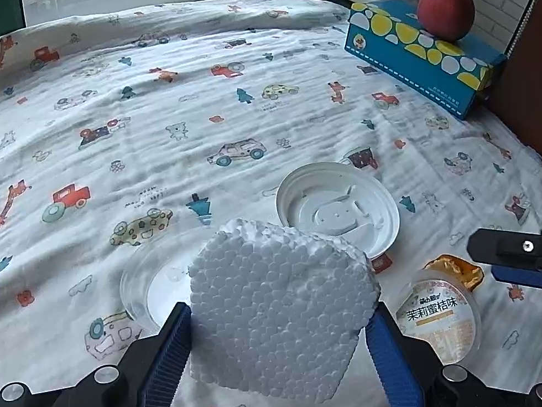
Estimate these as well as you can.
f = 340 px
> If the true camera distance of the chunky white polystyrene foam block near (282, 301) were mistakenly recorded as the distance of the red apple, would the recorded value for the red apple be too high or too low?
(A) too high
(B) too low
B
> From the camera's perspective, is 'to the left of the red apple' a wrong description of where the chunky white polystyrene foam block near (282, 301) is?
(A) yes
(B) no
B
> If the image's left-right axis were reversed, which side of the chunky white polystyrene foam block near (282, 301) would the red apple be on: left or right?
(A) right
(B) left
B
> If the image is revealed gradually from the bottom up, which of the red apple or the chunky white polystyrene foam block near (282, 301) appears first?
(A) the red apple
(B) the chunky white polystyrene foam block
B
